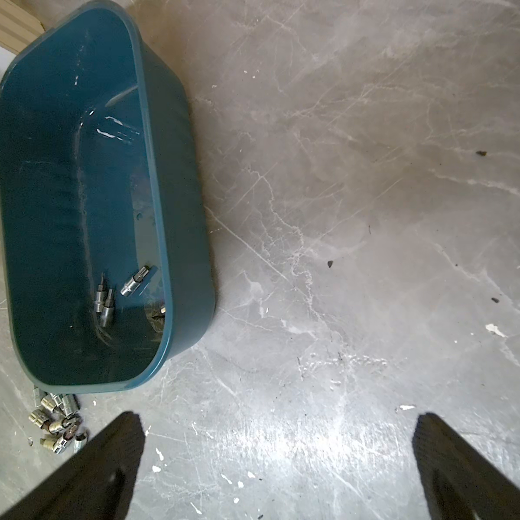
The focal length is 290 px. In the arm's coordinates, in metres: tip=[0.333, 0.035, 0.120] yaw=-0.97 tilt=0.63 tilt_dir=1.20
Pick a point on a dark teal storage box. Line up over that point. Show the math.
Dark teal storage box: at (100, 203)
Going straight down, the gripper lands at: (336, 345)
Gap right in the image ~ -0.226 m
Gap up in the image ~ 0.109 m
Image right, in the arm's axes = (cos(yaw), sin(yaw)) = (cos(-0.97), sin(-0.97)) = (0.565, -0.825)
Image up, in the arm's axes = (-sin(yaw), cos(yaw)) = (0.825, 0.565)
Move = gap right * image right + gap up * image up = -0.226 * (0.565, -0.825) + 0.109 * (0.825, 0.565) = (-0.038, 0.248) m
Target = tip + move = (0.333, 0.035) + (-0.038, 0.248) = (0.295, 0.283) m
Distance to move = sqrt((-0.038)**2 + 0.248**2) = 0.251 m
Already lined up (within 0.02 m)? 0.251 >= 0.02, so no
